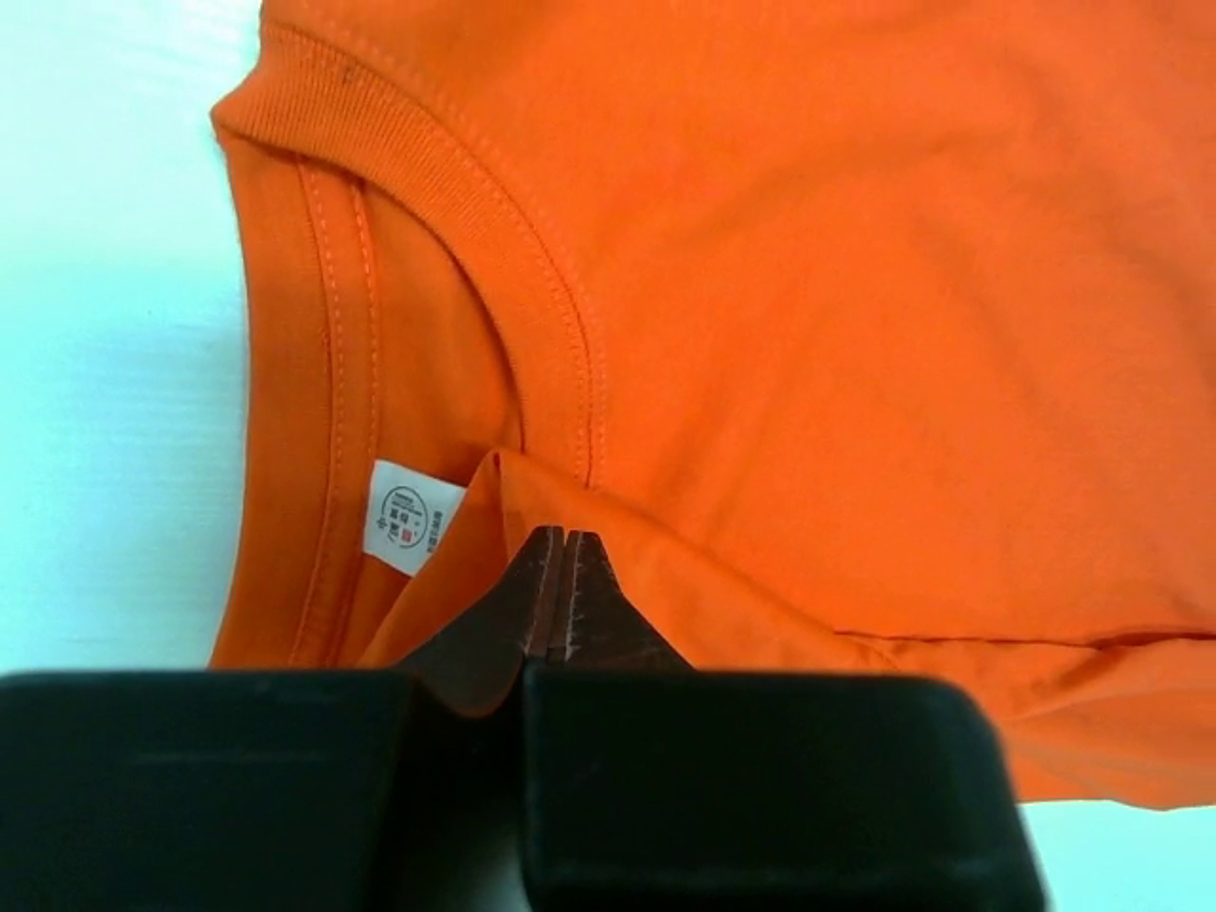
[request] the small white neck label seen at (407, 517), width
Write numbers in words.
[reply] two centimetres
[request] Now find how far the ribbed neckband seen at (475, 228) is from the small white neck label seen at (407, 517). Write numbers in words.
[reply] seven centimetres
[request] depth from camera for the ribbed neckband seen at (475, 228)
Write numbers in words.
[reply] seventeen centimetres
